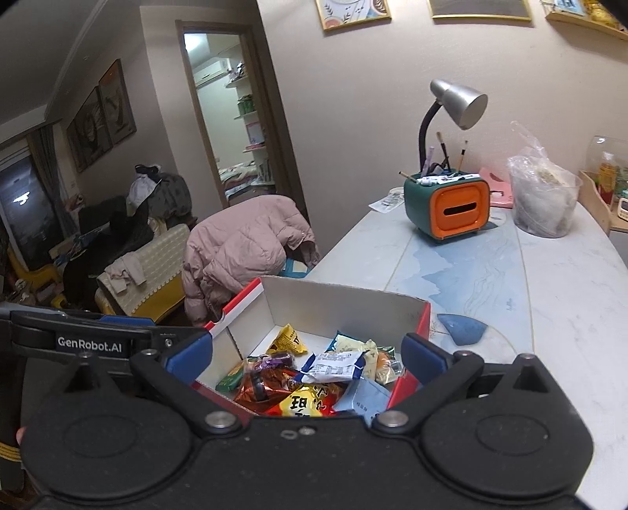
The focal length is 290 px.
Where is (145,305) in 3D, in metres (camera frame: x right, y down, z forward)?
(-1.019, 0.241, 1.620)

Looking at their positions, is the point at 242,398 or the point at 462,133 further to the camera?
the point at 462,133

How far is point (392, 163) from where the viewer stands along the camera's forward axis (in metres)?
1.12

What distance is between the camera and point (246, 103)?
2.76 meters

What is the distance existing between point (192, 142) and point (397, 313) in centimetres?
206.5

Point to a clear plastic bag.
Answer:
[543, 195]

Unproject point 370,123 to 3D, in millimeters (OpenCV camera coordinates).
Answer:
(255, -587, 1073)

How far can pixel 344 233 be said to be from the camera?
1433mm

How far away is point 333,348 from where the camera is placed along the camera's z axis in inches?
16.09

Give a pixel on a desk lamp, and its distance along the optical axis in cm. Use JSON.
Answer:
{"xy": [455, 102], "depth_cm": 64.6}

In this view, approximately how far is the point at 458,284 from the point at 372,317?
9.20 inches

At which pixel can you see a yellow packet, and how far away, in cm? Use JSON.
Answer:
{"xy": [288, 341], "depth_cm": 45.0}

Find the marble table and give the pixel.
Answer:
(568, 297)

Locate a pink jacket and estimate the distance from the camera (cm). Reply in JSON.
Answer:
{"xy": [243, 243], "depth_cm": 109.1}

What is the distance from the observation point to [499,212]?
73.9 centimetres

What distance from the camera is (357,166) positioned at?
120.8 cm

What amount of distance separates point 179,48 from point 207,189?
1.19 metres

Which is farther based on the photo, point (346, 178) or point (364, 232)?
point (346, 178)

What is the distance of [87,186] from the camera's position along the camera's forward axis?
292.3 cm

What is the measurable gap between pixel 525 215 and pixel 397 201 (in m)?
0.44

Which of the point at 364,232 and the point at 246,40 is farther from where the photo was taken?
the point at 246,40

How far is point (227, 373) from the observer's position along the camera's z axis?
43.2cm
